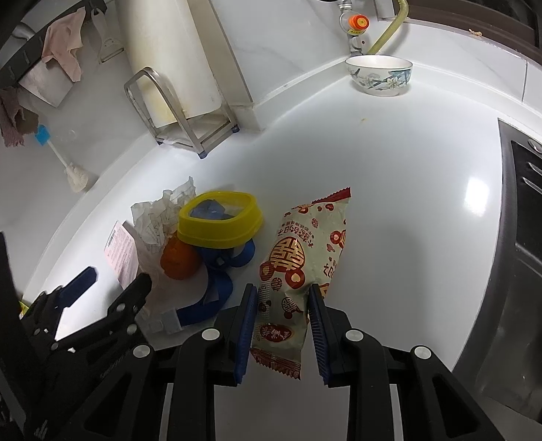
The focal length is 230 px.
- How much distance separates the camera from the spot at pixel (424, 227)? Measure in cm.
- ~15.4 centimeters
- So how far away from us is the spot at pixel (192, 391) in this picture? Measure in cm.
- ~4.7 centimeters
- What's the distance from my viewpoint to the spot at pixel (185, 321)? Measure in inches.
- ~6.3 inches
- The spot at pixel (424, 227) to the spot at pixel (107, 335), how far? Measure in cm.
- ~23.9 centimeters
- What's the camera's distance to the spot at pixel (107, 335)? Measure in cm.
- ~9.7 centimeters
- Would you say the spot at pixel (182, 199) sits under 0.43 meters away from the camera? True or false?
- True
